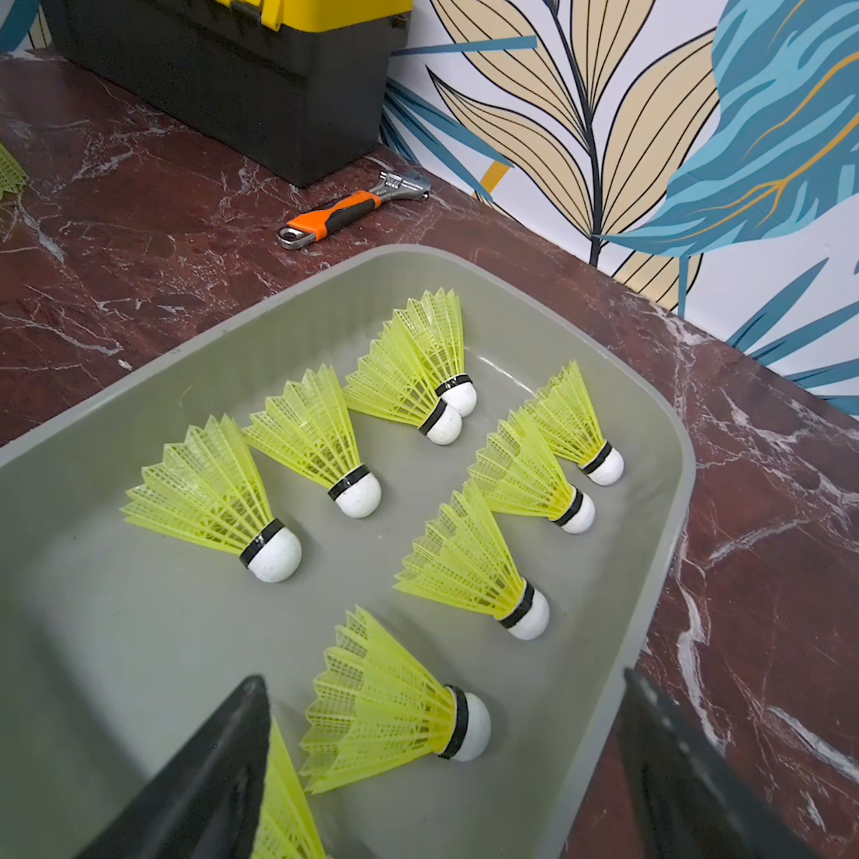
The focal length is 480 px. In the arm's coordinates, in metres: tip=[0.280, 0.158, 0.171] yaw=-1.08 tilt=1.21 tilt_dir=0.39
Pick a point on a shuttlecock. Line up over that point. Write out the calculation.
Shuttlecock: pixel (385, 717)
Spot straight below the gripper: (356, 801)
Offset right in the image: about 0.003 m
Offset up in the image: about 0.021 m
Image right, in the arm's axes = (cos(yaw), sin(yaw)) = (cos(-1.08), sin(-1.08)) = (0.471, -0.882)
Image up, in the arm's axes = (-sin(yaw), cos(yaw)) = (0.882, 0.471)
Move = offset right * image right + offset up * image up = 0.003 * (0.471, -0.882) + 0.021 * (0.882, 0.471) = (0.020, 0.007) m
Goal = tip + move = (0.280, 0.158) + (0.020, 0.007) = (0.300, 0.165) m
Length of the move = sqrt(0.020^2 + 0.007^2) = 0.021 m
Lined up to begin with (within 0.02 m)? 0.021 >= 0.02, so no
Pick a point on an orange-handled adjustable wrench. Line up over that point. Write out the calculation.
Orange-handled adjustable wrench: pixel (308, 227)
Spot straight below the gripper: (356, 801)
Offset right in the image: about -0.092 m
Offset up in the image: about 0.379 m
Image right, in the arm's axes = (cos(yaw), sin(yaw)) = (cos(-1.08), sin(-1.08)) = (0.471, -0.882)
Image up, in the arm's axes = (-sin(yaw), cos(yaw)) = (0.882, 0.471)
Move = offset right * image right + offset up * image up = -0.092 * (0.471, -0.882) + 0.379 * (0.882, 0.471) = (0.291, 0.260) m
Goal = tip + move = (0.280, 0.158) + (0.291, 0.260) = (0.571, 0.418) m
Length of the move = sqrt(0.291^2 + 0.260^2) = 0.390 m
Lined up to begin with (within 0.02 m)? 0.390 >= 0.02, so no
